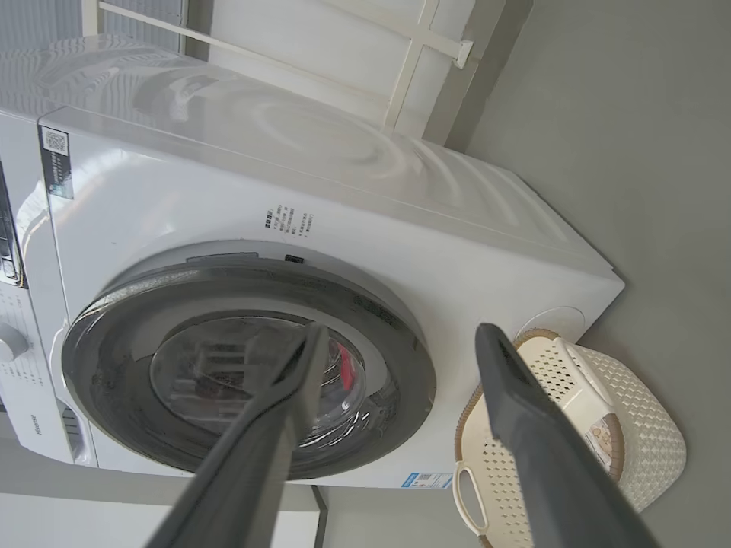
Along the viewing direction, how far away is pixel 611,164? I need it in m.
0.62 metres.

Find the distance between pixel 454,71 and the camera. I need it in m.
1.27 metres.

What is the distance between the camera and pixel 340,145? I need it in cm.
59 centimetres.

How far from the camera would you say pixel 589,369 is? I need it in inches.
16 inches.

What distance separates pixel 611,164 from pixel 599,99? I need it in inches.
6 inches.

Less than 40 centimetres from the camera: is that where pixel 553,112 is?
No.

